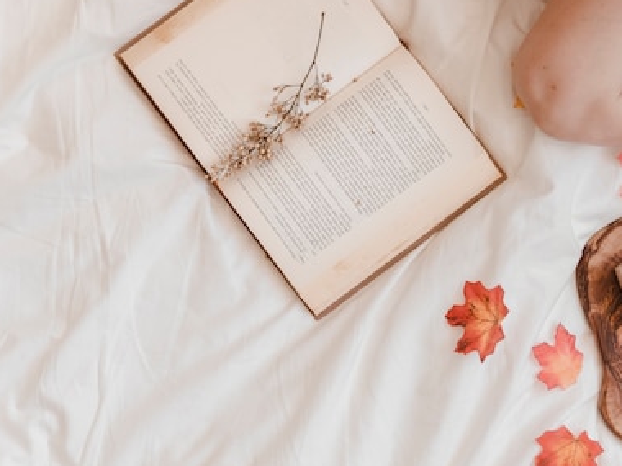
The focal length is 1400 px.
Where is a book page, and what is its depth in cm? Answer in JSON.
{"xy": [362, 180], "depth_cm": 121.6}
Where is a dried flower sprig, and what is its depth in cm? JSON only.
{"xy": [277, 120], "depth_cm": 121.1}
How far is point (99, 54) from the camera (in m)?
1.202
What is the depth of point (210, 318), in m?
1.187
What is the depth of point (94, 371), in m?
1.163
